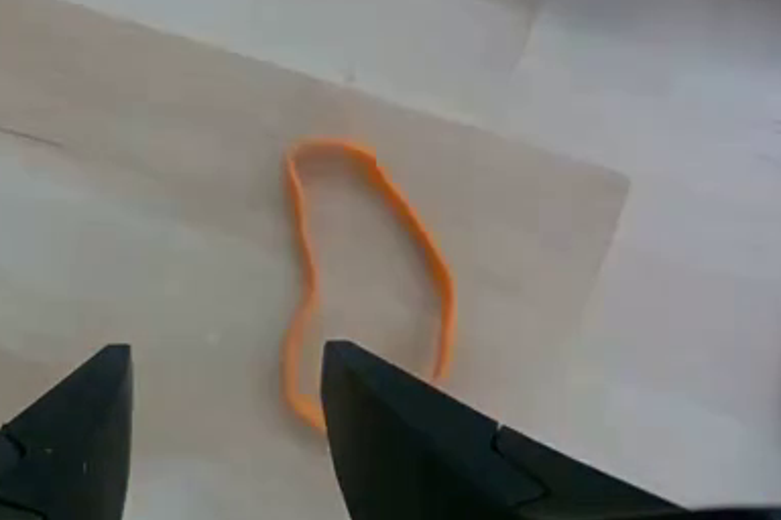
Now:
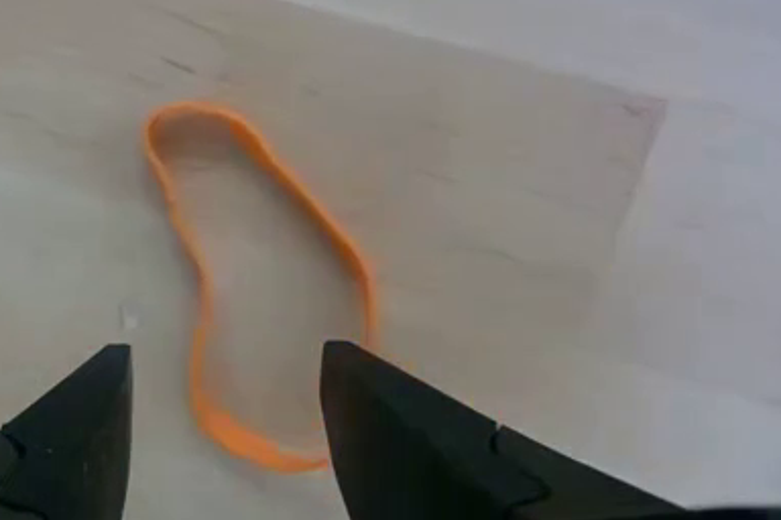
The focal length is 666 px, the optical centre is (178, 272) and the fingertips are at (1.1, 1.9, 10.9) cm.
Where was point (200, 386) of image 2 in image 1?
[300, 373]
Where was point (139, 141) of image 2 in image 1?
[278, 172]
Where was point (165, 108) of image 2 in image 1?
[307, 143]
